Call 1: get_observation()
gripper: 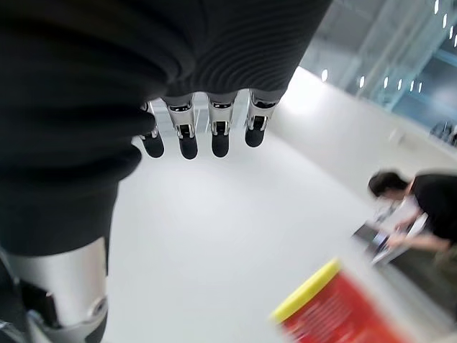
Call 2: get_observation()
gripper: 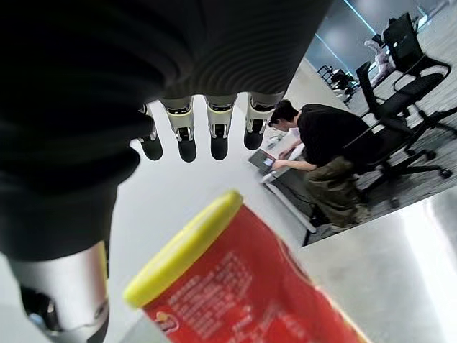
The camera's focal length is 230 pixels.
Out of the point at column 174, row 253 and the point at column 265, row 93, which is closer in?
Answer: The point at column 174, row 253.
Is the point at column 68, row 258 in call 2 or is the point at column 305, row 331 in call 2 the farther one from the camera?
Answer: The point at column 305, row 331 in call 2.
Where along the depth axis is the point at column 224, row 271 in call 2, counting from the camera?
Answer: Roughly 3.0 inches.
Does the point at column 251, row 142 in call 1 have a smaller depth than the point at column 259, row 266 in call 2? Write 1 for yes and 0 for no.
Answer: 0
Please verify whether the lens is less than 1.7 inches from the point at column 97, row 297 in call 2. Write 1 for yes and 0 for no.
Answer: 0
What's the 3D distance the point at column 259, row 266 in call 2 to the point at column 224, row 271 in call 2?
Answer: Roughly 0.5 inches.
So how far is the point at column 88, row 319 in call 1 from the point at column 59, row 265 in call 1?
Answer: Roughly 1.3 inches.
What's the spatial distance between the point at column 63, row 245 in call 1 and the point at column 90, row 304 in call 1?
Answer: Roughly 1.2 inches.
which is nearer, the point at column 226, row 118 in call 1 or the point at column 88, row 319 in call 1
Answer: The point at column 88, row 319 in call 1.
